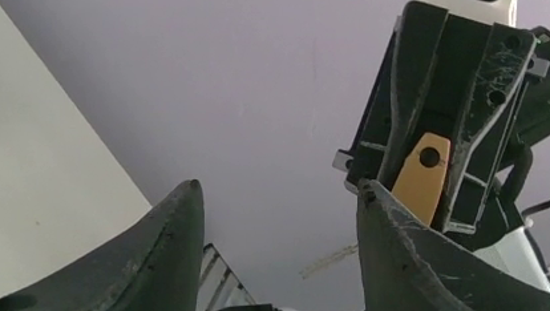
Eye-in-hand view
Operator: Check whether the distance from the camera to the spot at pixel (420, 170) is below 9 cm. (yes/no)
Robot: no
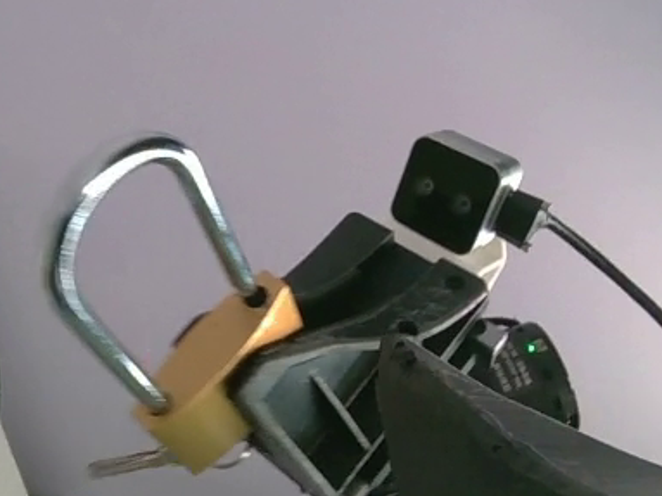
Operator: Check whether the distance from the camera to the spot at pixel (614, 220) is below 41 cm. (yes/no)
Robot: no
